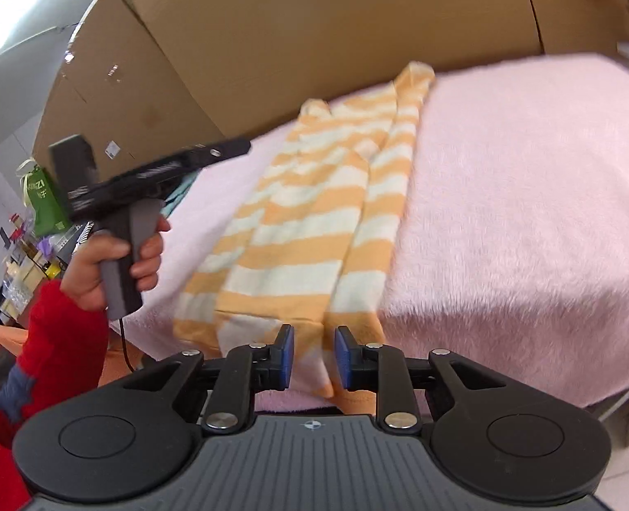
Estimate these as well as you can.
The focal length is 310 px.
What's the depth to the surface at [232, 481]? Reply in plain English. -> Somewhere near 3.9 centimeters.
Point to the pink fleece cover, then give the depth in centimetres. Answer "null" if you can't see it. -> [516, 196], 14.9 centimeters
